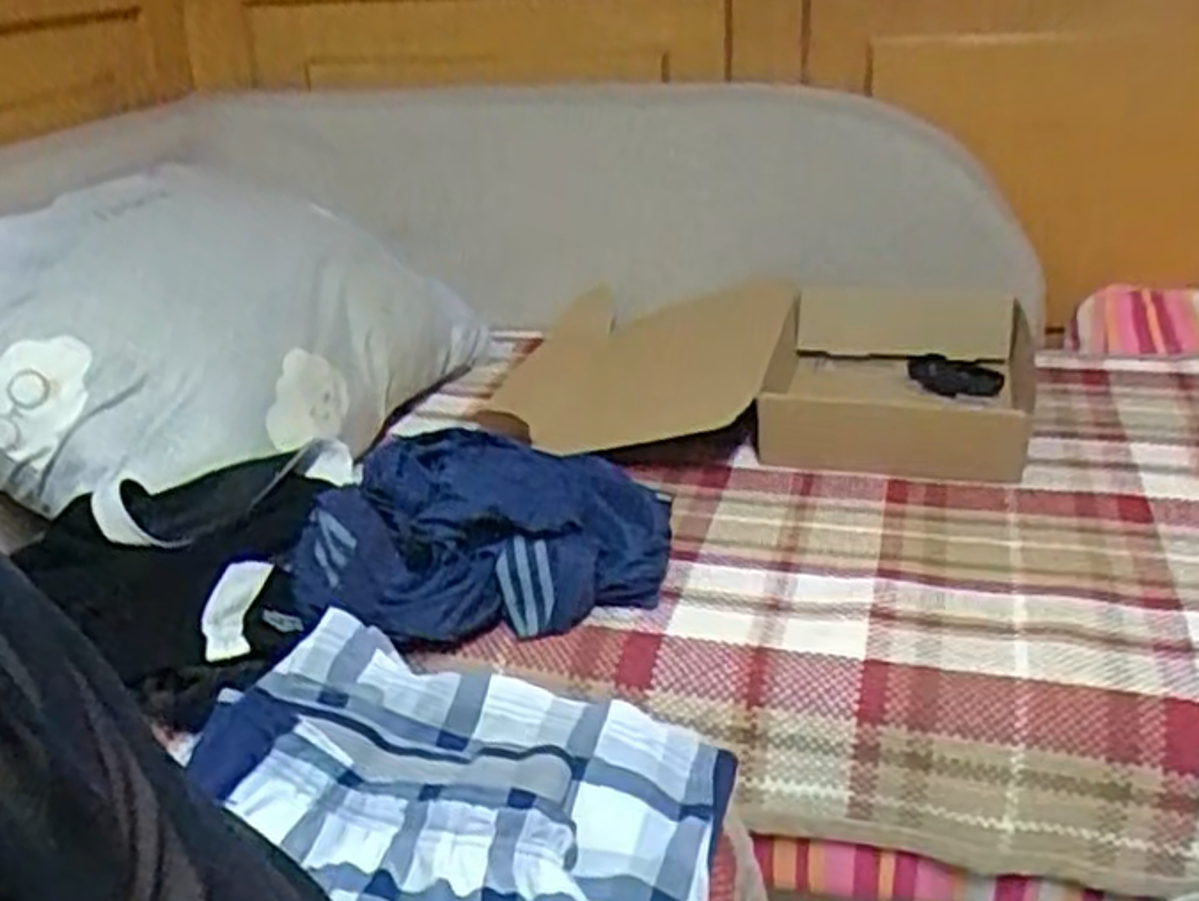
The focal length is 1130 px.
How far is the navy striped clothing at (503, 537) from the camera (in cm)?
97.9
